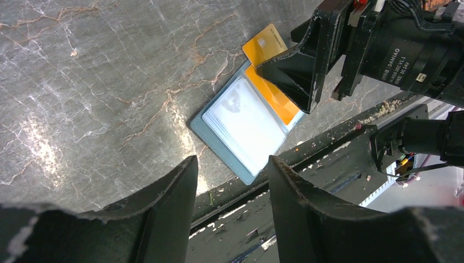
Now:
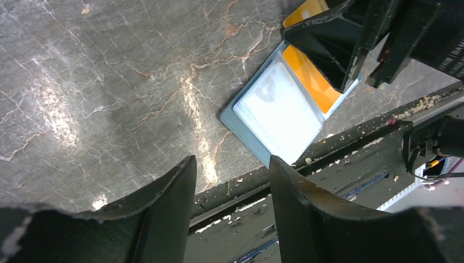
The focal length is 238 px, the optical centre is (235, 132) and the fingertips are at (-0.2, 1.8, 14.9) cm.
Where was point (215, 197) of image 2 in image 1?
[200, 208]
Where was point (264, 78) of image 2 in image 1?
[229, 91]
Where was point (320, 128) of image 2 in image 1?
[285, 138]
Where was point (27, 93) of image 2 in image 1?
[25, 125]
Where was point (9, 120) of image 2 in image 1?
[9, 149]
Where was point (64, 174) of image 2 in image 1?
[58, 194]
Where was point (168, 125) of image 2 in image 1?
[150, 143]
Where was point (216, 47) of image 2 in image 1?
[188, 74]
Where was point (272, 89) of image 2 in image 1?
[237, 101]
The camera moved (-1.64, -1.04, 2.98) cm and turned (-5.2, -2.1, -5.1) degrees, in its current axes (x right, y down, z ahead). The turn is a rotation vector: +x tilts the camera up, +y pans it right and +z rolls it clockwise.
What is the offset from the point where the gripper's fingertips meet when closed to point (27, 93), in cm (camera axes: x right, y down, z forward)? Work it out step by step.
In image 1: (25, 125)
Lens distortion: small
Corrected for the turn = (25, 125) rotated by (5.2, 2.1, 5.1) degrees = (40, 86)
Parallax in x = 40 - 27 = 13 px
Pixels from centre = 40 - 235 = -195 px
Depth = (focal length * move right - pixels from centre * move ahead) / parallax = (238 * (-1.64) - (-195) * 2.98) / 13 = (-390.32 - (-581.1)) / 13 = 190.78 / 13 = 14.7 cm
Right of the camera: about -13.1 cm
Down from the camera: about -2.4 cm
Offset = (right, down, depth) - fingertips = (-13.1, -2.4, 14.7) - (-0.2, 1.8, 14.9) = (-12.9, -4.2, -0.2) cm
Would the fingertips close on that exact spot? no
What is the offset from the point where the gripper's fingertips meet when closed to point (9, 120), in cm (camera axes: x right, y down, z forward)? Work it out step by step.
In image 1: (9, 149)
Lens distortion: small
Corrected for the turn = (9, 149) rotated by (5.2, 2.1, 5.1) degrees = (25, 108)
Parallax in x = 25 - 9 = 16 px
Pixels from centre = 25 - 235 = -210 px
Depth = (focal length * move right - pixels from centre * move ahead) / parallax = (238 * (-1.64) - (-210) * 2.98) / 16 = (-390.32 - (-625.8)) / 16 = 235.48 / 16 = 14.7 cm
Right of the camera: about -14.2 cm
Down from the camera: about -0.8 cm
Offset = (right, down, depth) - fingertips = (-14.2, -0.8, 14.7) - (-0.2, 1.8, 14.9) = (-14.0, -2.6, -0.2) cm
Would the fingertips close on that exact spot? no
